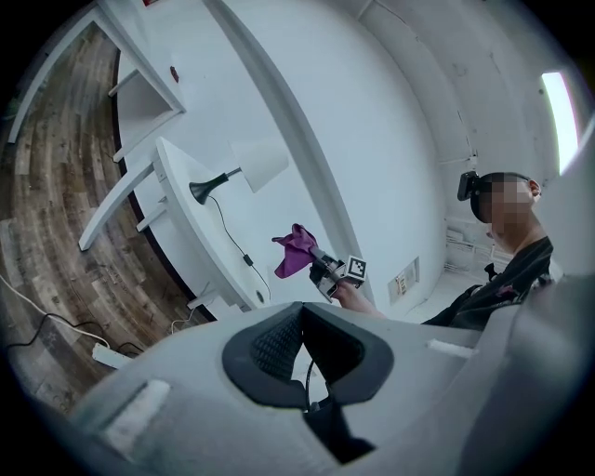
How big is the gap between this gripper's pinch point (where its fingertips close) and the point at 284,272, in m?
0.338

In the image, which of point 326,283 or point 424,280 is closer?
point 326,283

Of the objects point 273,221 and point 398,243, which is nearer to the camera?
point 273,221

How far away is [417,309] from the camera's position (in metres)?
1.522

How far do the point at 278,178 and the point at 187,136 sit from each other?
2.470 ft

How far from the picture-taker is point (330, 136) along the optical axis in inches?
33.07

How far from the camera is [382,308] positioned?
52.55 inches

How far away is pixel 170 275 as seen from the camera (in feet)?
2.768

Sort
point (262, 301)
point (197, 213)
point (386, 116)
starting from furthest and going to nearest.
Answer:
point (386, 116)
point (262, 301)
point (197, 213)

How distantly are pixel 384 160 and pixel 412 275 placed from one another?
1383 mm

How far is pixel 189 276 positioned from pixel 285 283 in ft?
2.514

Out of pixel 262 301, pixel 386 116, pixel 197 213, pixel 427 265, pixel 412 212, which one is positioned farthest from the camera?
pixel 427 265

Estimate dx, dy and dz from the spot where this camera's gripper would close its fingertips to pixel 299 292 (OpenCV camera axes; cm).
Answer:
(-0.4, 44.4, 104.8)

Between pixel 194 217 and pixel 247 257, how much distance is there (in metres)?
0.319

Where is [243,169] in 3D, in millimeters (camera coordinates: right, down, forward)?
(-172, -199, 391)

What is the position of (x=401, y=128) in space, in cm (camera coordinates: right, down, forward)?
(99.0, -103.4, 99.4)

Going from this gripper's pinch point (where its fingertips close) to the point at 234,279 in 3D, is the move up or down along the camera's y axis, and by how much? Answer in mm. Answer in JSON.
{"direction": "down", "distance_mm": 95}

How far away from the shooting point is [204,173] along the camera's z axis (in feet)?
2.061

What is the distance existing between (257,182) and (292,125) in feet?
2.517

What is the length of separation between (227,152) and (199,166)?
13.11 inches

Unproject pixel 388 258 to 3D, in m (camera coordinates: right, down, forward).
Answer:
(0.833, 0.229, 1.186)

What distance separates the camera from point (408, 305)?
4.983 feet

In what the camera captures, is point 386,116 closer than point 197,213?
No

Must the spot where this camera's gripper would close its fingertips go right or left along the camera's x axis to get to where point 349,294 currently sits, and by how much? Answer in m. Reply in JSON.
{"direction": "right", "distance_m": 0.135}

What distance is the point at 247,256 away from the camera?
631 mm

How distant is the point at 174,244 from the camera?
0.826 meters

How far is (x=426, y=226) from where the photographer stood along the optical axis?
129.4cm
